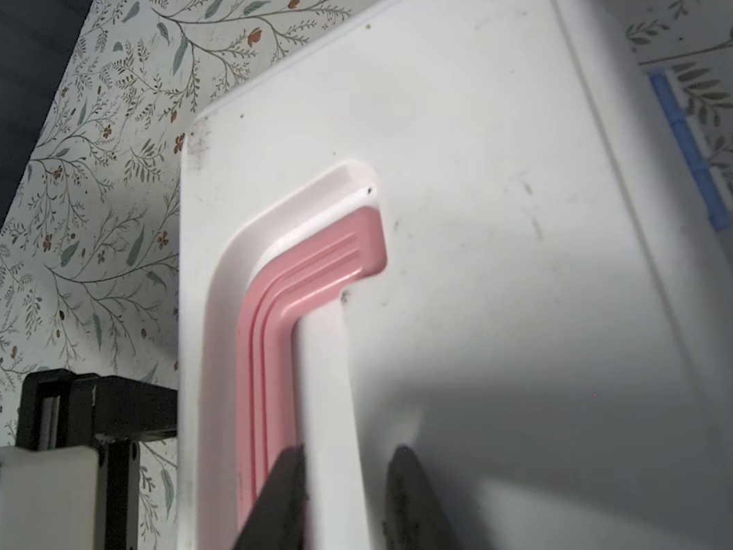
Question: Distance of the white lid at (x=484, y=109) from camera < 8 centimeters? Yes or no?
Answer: no

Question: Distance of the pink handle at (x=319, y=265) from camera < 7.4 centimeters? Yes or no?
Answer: no

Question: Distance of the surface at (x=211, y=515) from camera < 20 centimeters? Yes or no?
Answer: yes

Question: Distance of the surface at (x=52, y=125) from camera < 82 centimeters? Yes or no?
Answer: yes

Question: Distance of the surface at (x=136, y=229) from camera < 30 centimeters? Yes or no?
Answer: no

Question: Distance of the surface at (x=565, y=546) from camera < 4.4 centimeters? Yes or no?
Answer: no

